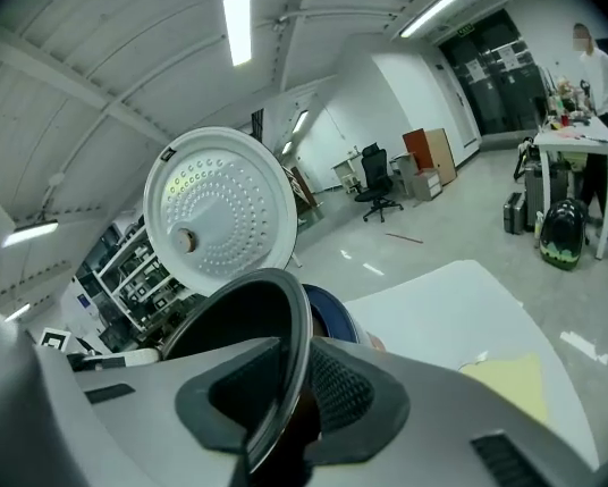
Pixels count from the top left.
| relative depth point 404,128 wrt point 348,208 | -1.33m |
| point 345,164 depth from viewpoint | 3.87m |
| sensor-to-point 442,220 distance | 1.67m |
